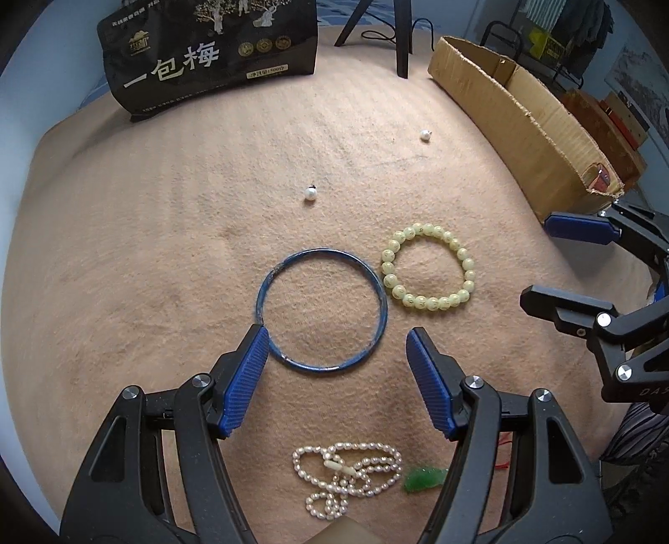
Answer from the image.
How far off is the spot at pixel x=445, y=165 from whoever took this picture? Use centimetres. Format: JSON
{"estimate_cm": 18.8}
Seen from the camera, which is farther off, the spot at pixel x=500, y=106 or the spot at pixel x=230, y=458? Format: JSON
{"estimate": "spot at pixel x=500, y=106"}
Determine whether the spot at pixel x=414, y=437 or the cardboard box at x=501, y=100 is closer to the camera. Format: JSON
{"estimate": "spot at pixel x=414, y=437"}
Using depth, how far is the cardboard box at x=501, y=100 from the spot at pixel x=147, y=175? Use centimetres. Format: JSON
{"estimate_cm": 31.9}
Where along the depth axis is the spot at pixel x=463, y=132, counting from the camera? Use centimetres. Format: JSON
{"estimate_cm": 21.3}
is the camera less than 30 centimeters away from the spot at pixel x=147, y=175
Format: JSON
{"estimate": true}
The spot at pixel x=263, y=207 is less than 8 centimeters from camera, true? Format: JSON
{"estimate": false}
